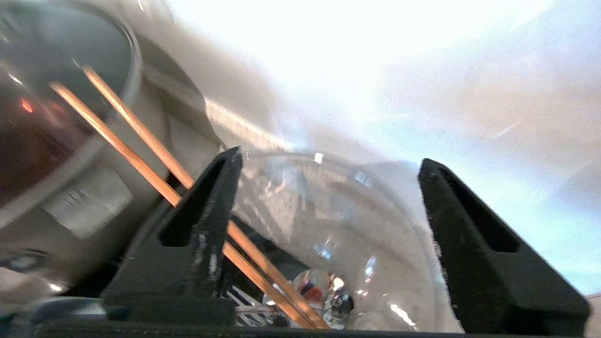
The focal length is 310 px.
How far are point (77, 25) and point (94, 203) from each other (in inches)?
6.99

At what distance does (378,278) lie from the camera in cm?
24.4

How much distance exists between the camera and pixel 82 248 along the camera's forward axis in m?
0.203

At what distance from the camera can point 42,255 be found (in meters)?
0.183

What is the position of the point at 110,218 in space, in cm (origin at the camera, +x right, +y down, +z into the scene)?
(-13.3, 3.2, 21.0)

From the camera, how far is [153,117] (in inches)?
9.45

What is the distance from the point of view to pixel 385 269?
0.812 ft

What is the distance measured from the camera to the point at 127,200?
21.7cm

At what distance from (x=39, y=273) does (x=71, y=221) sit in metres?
0.042

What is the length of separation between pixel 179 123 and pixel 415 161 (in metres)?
0.271

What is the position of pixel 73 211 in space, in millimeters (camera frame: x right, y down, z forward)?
(-138, 24, 183)

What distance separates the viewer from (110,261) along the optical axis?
23.5 centimetres

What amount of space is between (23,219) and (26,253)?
0.089 feet

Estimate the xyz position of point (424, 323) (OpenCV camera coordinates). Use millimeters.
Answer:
(89, 110, 222)

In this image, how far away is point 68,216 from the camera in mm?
181

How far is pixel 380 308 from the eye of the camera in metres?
0.230
